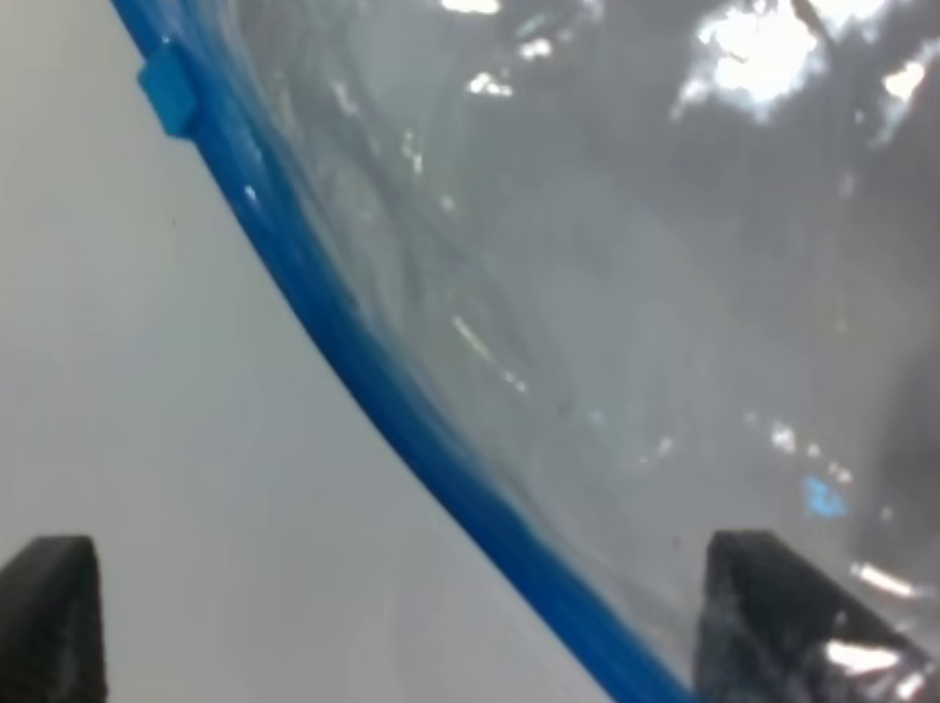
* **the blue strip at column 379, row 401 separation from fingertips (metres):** 0.095
